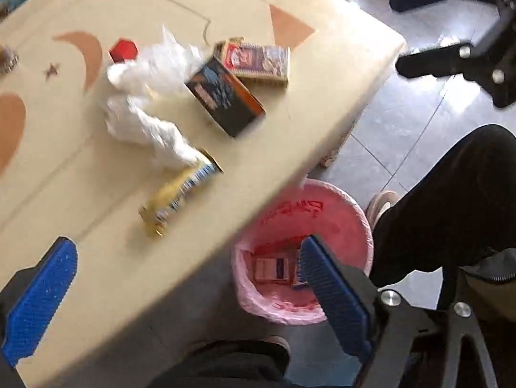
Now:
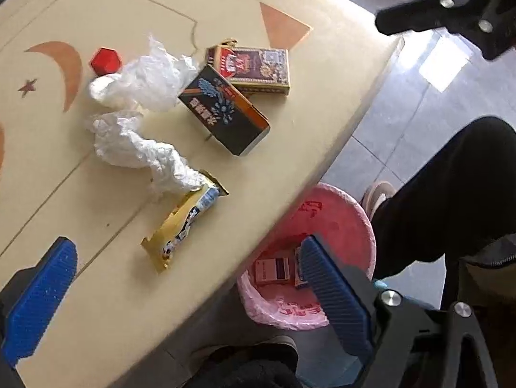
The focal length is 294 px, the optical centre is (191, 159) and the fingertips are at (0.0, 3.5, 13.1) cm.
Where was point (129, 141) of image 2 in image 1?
[136, 119]
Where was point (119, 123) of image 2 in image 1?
[129, 102]
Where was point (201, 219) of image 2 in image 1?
[196, 193]
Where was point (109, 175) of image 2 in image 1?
[116, 150]
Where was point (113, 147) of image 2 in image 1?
[122, 124]
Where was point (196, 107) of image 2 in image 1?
[199, 92]
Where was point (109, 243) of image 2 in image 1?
[111, 212]
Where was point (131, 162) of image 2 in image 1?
[137, 138]
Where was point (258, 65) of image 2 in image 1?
[260, 60]
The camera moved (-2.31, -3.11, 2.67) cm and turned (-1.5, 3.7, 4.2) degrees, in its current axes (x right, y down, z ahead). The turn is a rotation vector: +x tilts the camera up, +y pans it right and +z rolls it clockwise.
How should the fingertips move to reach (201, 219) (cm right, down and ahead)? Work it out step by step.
Match in image 1: (196, 193)
Lens distortion: small
Without the rotation = (196, 193) rotated by (1.5, -3.7, -4.2) degrees = (179, 185)
Disparity in y = 185 − 219 = -34 px
Pixels from centre = 185 − 159 = 26 px
Depth = (focal length × move down − pixels from centre × move ahead) / disparity = (294 × (-3.11) − 26 × 2.67) / (-34) = (-914.34 − 69.42) / (-34) = -983.76 / (-34) = 28.9 cm
Right of the camera = (x − centre x) × depth / focal length = (201 − 191) × 28.9 / 294 = 1.0 cm
Down from the camera = (y − centre y) × depth / focal length = (219 − 159) × 28.9 / 294 = 5.9 cm
Offset = (right, down, depth) − fingertips = (1.0, 5.9, 28.9) − (0.0, 3.5, 13.1) = (1.0, 2.4, 15.8) cm
If I closed now, would that point be between the fingertips? no
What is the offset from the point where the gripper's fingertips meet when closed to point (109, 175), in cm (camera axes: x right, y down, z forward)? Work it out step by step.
Match in image 1: (116, 150)
Lens distortion: small
Without the rotation = (116, 150) rotated by (1.5, -3.7, -4.2) degrees = (95, 148)
Disparity in y = 148 − 175 = -27 px
Pixels from centre = 148 − 159 = -11 px
Depth = (focal length × move down − pixels from centre × move ahead) / disparity = (294 × (-3.11) − (-11) × 2.67) / (-27) = (-914.34 − (-29.37)) / (-27) = -884.97 / (-27) = 32.8 cm
Right of the camera ≈ -9.5 cm
Down from the camera ≈ 1.8 cm
Offset = (right, down, depth) − fingertips = (-9.5, 1.8, 32.8) − (0.0, 3.5, 13.1) = (-9.5, -1.7, 19.7) cm
If I closed now, would that point be between the fingertips? no
